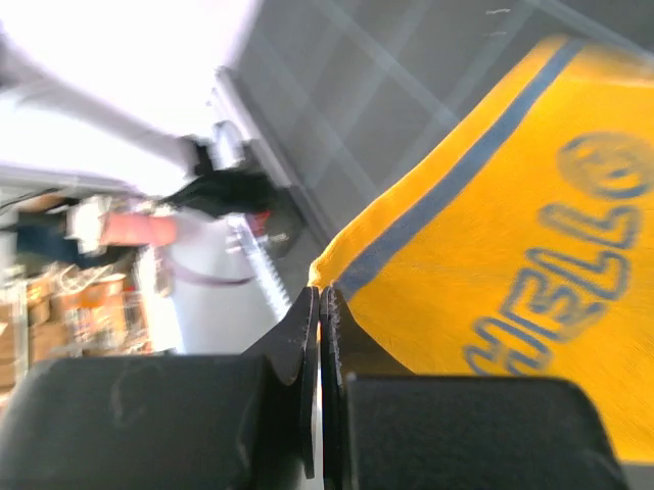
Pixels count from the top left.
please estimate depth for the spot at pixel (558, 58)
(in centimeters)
around 28.1 cm
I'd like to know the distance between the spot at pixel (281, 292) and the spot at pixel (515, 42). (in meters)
around 0.383 m
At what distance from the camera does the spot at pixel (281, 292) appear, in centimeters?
around 54.0 cm
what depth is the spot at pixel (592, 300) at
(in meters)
around 0.229 m
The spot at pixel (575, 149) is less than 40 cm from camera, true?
yes
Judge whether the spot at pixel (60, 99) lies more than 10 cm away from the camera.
yes
